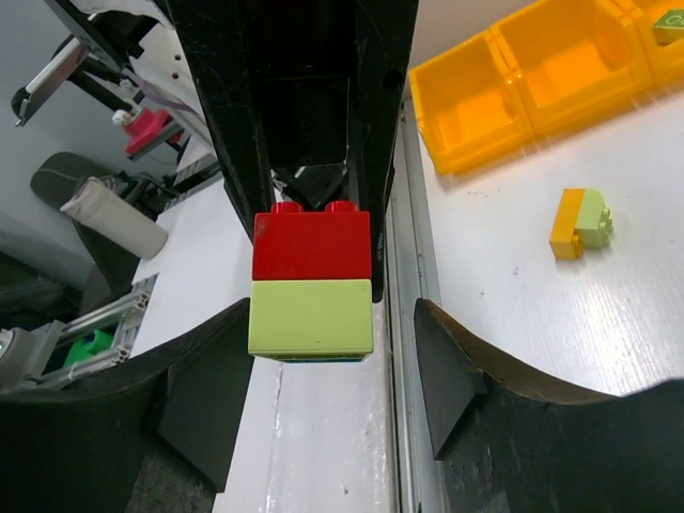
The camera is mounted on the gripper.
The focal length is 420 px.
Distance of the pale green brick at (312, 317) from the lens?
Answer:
~106 mm
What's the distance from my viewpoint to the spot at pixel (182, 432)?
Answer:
~85 mm
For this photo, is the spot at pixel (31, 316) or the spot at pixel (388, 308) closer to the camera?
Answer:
the spot at pixel (388, 308)
